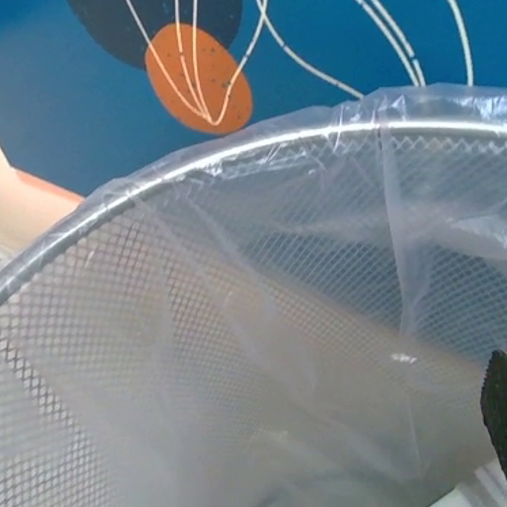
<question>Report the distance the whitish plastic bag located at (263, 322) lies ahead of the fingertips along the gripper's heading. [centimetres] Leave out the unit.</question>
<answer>10.7</answer>
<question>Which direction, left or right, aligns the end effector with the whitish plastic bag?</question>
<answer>right</answer>
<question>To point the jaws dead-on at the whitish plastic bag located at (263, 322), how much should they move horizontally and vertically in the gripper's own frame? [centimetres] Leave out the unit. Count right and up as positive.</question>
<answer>[1.7, -8.2]</answer>
